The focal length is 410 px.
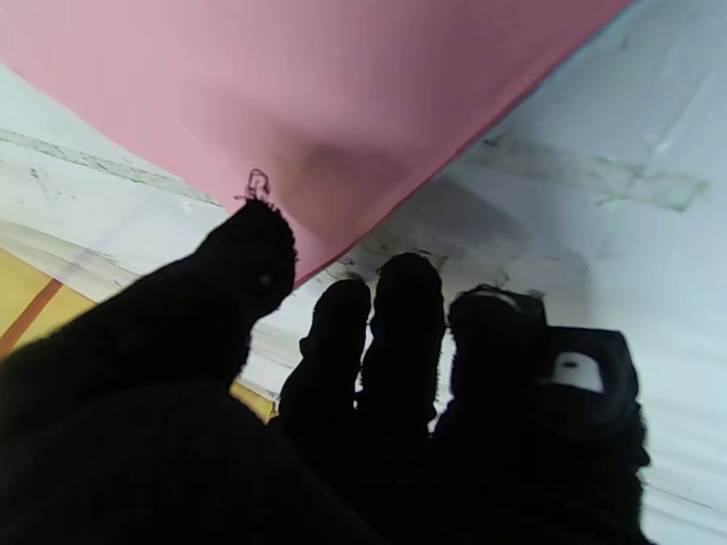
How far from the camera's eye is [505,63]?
0.254 ft

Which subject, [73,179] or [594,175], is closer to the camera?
[594,175]

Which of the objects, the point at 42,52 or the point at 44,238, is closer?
the point at 42,52

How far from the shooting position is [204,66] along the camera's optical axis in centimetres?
10.7

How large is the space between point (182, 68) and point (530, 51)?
8.9cm

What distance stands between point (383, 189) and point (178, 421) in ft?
0.27

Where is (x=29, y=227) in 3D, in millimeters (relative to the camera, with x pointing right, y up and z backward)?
(-237, 32, -281)

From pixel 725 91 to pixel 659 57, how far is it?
1.2 cm

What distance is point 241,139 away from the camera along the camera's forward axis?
4.85 inches

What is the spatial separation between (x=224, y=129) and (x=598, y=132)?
0.320 feet

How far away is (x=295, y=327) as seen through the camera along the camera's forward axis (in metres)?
0.23

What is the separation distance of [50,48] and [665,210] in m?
0.18

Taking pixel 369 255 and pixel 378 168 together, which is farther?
pixel 369 255

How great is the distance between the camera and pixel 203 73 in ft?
0.36

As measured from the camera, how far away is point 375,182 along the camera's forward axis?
114 mm

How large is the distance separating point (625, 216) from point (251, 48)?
93 millimetres

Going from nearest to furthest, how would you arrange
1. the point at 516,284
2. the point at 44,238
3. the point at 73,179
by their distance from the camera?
the point at 516,284
the point at 73,179
the point at 44,238

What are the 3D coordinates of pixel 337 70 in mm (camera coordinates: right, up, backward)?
(-6, 44, -91)

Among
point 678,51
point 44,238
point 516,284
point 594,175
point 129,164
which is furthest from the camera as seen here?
point 44,238

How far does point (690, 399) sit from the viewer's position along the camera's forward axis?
5.37 inches

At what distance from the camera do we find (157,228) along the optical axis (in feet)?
0.65

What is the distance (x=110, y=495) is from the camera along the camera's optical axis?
4.5 centimetres

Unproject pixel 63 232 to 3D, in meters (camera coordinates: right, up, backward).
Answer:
(-0.197, 0.027, -0.261)
